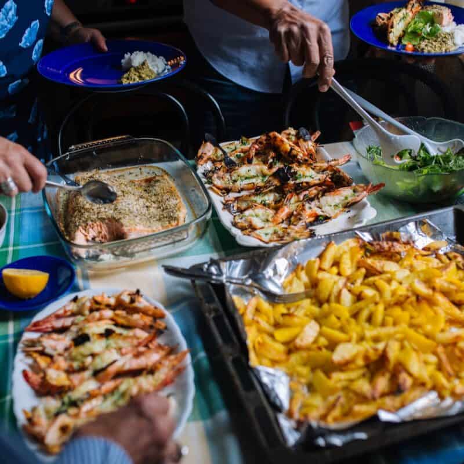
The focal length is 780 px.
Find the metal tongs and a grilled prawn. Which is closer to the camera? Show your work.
Metal tongs: at (246, 282), depth ≈ 109.6 cm
Grilled prawn: at (332, 203), depth ≈ 129.6 cm
Compare the depths: 109.6 < 129.6
Closer: metal tongs
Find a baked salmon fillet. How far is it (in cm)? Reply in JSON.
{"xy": [127, 208], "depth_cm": 126.6}
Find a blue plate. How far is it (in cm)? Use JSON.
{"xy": [103, 64], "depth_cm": 171.2}
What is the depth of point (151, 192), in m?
1.33
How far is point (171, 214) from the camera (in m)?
1.26
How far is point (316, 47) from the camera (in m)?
1.39
